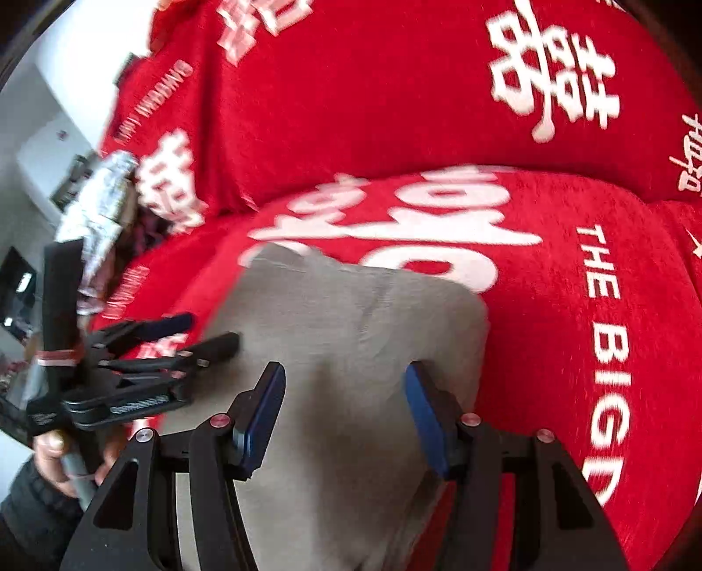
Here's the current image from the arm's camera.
Which one's nearer, the garment at <342, 352> or pixel <292, 164>? Answer: the garment at <342, 352>
In this picture, how far from the camera is pixel <440, 200>? Answer: 28.8 cm
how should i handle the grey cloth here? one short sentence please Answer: pinch it gently by the edges and lift slowly so it doesn't bunch up or slip.
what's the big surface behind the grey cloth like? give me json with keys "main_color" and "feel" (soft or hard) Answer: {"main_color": "red", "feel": "soft"}
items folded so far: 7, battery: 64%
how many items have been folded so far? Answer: 7 items
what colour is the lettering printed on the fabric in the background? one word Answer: white
